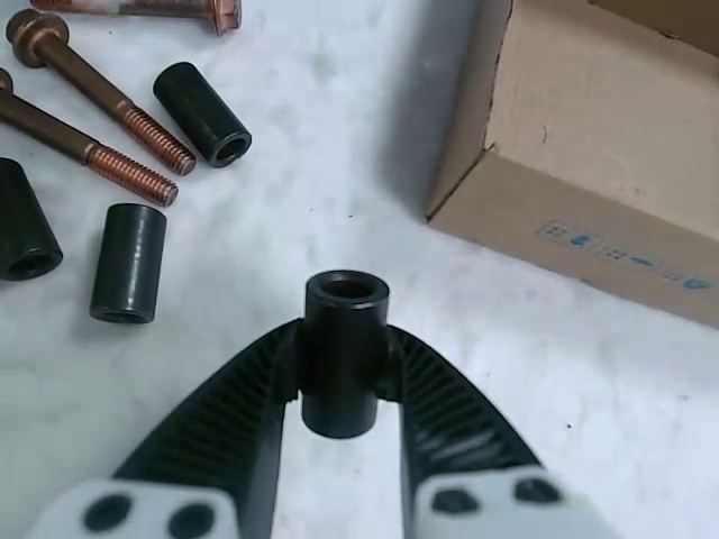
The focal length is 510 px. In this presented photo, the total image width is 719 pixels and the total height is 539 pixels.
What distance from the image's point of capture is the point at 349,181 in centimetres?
17.6

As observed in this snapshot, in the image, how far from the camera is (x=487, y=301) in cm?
16.3

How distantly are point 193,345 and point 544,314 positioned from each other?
109 mm

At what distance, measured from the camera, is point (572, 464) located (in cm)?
14.8

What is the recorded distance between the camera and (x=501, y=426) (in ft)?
0.31

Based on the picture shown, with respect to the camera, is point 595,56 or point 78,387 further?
point 595,56

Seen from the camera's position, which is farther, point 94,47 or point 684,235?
point 94,47

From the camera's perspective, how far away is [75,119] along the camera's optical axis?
169mm

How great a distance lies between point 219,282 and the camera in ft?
0.52

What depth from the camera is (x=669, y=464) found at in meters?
0.15

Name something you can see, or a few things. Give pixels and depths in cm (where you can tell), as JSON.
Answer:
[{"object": "brown cardboard box", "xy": [562, 213], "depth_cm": 13.9}, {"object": "black cylindrical sleeve", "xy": [347, 294]}]

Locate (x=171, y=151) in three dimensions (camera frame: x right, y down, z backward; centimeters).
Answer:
(-5.7, -3.5, -15.9)

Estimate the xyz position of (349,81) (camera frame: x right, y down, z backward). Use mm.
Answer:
(-2, -69, -193)

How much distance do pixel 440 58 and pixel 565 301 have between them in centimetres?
10.5

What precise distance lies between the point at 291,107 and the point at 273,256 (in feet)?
0.19

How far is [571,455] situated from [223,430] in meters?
0.11

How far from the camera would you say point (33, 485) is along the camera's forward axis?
132 mm
